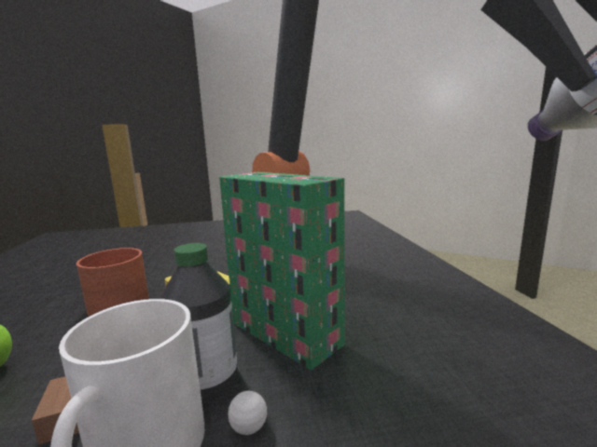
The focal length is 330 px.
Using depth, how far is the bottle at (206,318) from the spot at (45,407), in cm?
Approximately 15.8 cm.
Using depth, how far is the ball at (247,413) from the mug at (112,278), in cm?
Approximately 31.2 cm.
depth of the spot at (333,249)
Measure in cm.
Approximately 36.1 cm.
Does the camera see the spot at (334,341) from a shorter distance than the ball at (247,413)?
No.
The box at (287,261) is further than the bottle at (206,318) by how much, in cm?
Approximately 4.6 cm.
